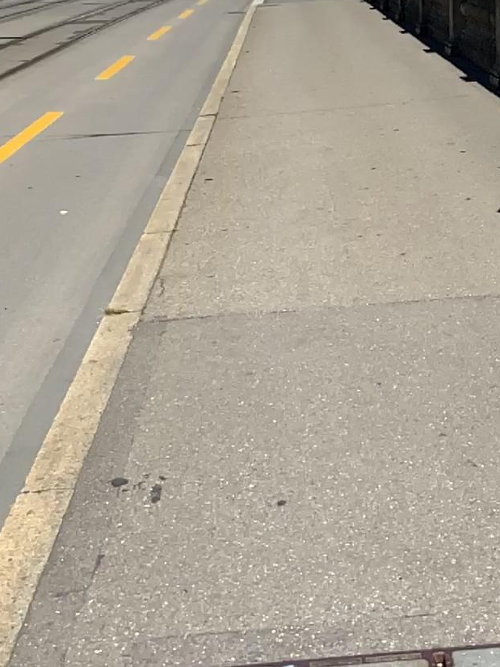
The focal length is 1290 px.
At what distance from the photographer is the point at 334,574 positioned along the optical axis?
292 cm

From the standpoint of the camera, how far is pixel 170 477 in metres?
3.55

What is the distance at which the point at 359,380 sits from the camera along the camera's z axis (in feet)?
13.7

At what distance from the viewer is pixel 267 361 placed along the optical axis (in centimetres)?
442

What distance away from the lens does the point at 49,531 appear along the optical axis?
10.9ft

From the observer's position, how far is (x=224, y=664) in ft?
8.55

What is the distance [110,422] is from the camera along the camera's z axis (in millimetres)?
3989
